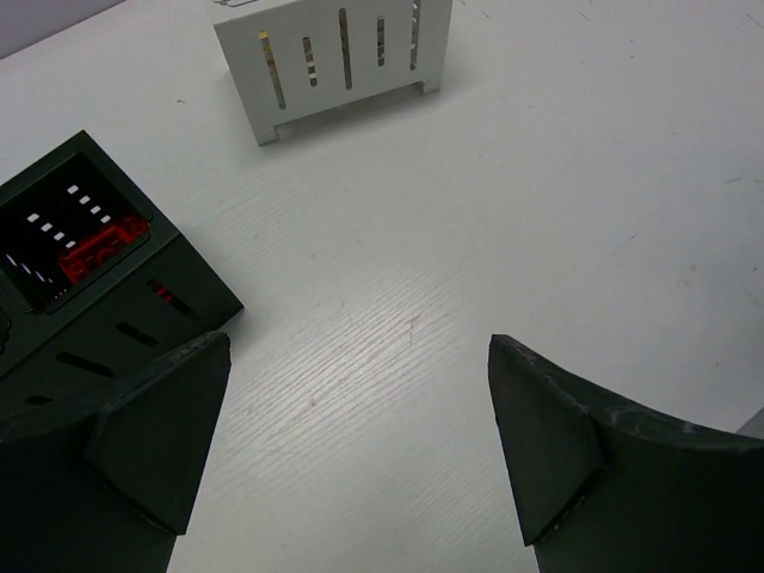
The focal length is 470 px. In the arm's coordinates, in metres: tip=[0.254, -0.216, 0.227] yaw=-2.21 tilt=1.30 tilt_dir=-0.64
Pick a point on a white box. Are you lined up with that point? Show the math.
White box: at (303, 59)
Spot straight below the gripper: (367, 432)
Gap right in the image ≈ -0.053 m
Gap up in the image ≈ 0.277 m
Image right, in the arm's axes = (cos(yaw), sin(yaw)) = (cos(-2.21), sin(-2.21)) = (-0.597, -0.803)
Image up, in the arm's axes = (-sin(yaw), cos(yaw)) = (0.803, -0.597)
Move = gap right × image right + gap up × image up = -0.053 × (-0.597, -0.803) + 0.277 × (0.803, -0.597) = (0.254, -0.123) m
New position = tip + move = (0.254, -0.216) + (0.254, -0.123) = (0.508, -0.339) m
Distance to move = √(0.254² + (-0.123)²) = 0.282 m
Lined up (within 0.02 m)? 0.282 ≥ 0.02, so no
